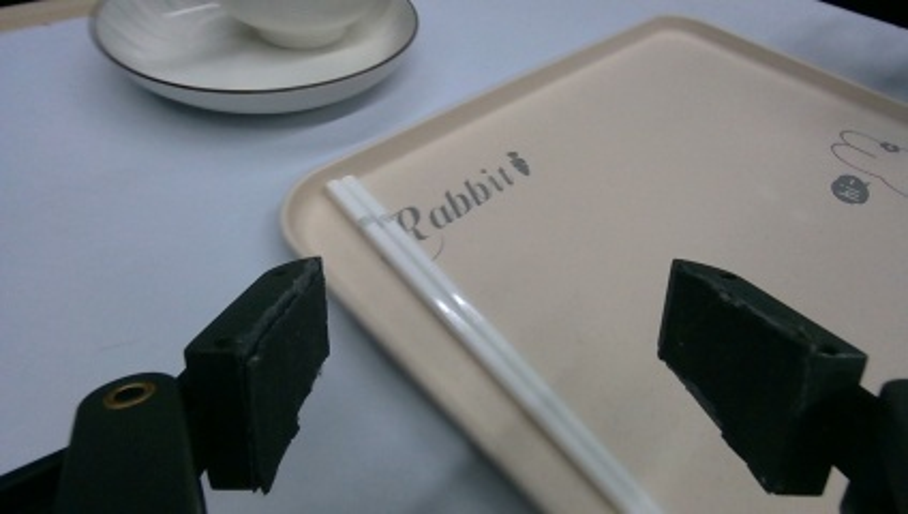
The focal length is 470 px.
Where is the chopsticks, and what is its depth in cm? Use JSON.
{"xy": [450, 307], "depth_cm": 19.1}
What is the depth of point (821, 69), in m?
0.344
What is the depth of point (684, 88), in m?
0.328
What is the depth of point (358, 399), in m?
0.165
